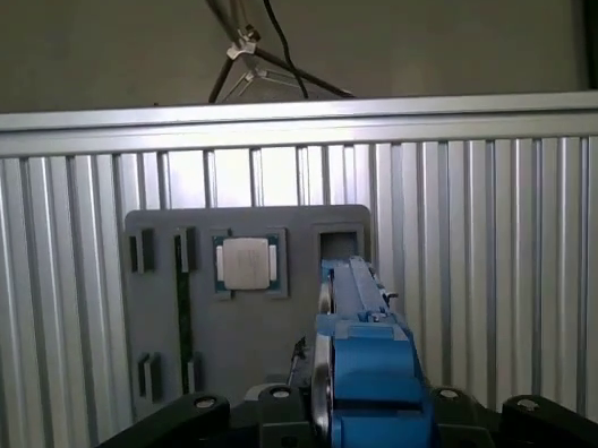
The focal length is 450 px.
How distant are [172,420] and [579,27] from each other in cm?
141.9

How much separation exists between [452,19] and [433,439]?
50.39 inches

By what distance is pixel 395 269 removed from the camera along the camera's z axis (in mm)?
382

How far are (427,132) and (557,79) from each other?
1.01 meters

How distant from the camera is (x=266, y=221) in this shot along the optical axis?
378 mm

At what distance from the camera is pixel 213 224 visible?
38.0 cm

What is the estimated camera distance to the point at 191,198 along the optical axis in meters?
0.39

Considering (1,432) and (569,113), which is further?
(1,432)

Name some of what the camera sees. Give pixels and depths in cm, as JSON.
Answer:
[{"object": "disk", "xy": [368, 371], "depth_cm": 11.0}]

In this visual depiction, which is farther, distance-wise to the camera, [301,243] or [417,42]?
[417,42]

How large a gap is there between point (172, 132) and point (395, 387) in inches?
12.97

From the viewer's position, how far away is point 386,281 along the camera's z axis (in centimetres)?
37.9

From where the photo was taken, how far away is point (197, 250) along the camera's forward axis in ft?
1.24

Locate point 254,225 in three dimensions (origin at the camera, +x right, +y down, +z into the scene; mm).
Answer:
(-37, 2, 378)

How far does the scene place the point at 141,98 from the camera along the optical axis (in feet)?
3.96

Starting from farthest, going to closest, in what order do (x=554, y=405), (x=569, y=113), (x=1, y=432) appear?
(x=1, y=432) > (x=569, y=113) > (x=554, y=405)

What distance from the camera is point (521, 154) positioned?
0.38 m

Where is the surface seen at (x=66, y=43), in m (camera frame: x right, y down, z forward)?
(-0.621, -0.483, 1.218)
